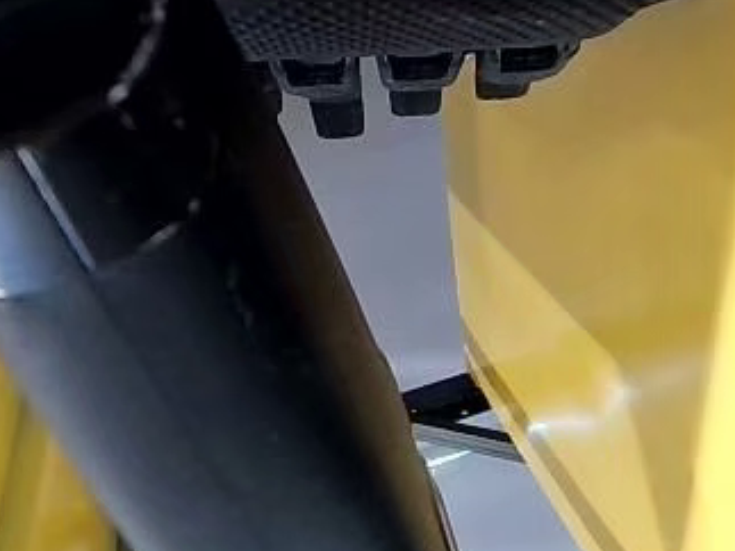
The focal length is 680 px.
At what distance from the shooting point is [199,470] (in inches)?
2.45

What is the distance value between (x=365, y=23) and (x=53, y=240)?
0.138 feet

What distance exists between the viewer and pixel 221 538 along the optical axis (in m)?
0.066

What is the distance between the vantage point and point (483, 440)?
0.703 meters

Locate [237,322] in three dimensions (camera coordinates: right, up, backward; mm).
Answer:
(-11, -4, -58)

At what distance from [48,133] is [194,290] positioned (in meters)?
0.016

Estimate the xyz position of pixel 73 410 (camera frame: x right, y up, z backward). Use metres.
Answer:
(-0.027, -0.012, -0.062)

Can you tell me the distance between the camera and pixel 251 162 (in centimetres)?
6.1

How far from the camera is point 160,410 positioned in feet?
0.195

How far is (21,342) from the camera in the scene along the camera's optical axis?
0.059 meters

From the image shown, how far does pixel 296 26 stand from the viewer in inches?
2.97

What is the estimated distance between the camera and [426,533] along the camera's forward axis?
8.0cm

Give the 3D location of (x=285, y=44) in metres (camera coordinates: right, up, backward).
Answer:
(-0.010, 0.027, -0.079)

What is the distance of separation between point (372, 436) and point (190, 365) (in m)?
0.023

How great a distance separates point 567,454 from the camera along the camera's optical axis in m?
0.539
